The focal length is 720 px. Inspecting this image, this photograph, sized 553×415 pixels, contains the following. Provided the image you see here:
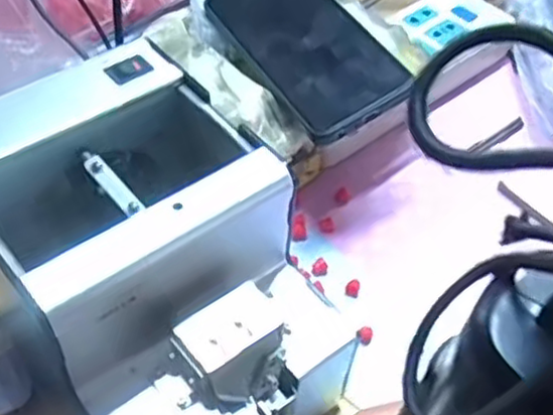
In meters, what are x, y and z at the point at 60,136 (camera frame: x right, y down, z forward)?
(-0.103, -0.034, 0.347)

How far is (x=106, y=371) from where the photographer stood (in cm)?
32.7

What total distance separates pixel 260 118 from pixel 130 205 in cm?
16.0

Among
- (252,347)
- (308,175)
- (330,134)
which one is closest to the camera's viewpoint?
(252,347)

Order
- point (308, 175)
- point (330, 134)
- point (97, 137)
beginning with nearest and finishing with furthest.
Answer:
point (97, 137), point (330, 134), point (308, 175)

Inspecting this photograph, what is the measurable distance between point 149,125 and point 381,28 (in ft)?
0.749

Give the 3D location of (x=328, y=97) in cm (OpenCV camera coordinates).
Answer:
(3.4, -7.1, 46.8)

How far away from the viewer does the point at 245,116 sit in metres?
0.462

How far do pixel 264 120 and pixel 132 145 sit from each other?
0.121 meters

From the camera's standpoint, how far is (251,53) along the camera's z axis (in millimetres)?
506

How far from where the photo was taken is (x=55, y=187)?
34.6cm

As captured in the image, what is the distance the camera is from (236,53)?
1.666 feet

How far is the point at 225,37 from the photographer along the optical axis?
519mm

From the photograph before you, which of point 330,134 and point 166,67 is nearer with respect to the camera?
point 166,67

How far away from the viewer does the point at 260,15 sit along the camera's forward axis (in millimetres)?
530

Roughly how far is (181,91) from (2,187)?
0.098 metres

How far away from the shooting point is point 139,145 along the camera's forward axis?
1.208ft

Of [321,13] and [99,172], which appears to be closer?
[99,172]

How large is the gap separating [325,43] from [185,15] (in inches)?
4.55

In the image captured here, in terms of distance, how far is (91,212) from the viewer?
1.164ft

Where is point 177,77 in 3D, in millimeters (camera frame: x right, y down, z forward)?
(-50, -67, 371)

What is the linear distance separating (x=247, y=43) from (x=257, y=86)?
2.12 inches

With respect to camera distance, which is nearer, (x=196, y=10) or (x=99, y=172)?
(x=99, y=172)
